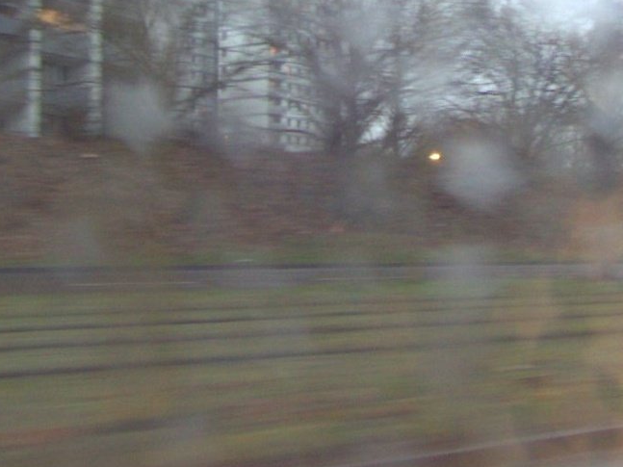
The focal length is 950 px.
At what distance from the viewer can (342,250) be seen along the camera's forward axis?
2811 centimetres

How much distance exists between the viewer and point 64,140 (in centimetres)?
2998

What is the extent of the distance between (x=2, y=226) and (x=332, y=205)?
11.3 meters

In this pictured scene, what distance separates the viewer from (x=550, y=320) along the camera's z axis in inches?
470

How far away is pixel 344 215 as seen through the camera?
3114cm

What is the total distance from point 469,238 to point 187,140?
10.2 metres

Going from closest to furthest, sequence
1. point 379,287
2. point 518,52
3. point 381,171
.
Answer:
point 379,287
point 518,52
point 381,171

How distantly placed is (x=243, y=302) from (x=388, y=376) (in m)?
6.04

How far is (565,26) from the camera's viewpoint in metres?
43.7

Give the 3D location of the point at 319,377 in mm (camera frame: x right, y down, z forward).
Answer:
(52, 1046, 7189)

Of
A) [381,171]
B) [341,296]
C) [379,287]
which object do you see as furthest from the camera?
[381,171]

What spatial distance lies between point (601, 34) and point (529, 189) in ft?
54.9

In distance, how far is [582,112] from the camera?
152 feet

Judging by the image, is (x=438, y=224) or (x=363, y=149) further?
(x=363, y=149)

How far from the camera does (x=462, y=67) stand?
1308 inches

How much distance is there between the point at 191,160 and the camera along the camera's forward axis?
1218 inches

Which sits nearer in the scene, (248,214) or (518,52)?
(248,214)

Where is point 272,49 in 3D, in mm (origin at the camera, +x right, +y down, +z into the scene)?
(-1531, -6801, 36256)

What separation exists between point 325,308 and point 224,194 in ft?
57.3

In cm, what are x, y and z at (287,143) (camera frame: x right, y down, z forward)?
(-92, -324, 3572)

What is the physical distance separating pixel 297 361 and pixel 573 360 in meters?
2.41

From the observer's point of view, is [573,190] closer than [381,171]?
No

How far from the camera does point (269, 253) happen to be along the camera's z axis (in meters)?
26.2
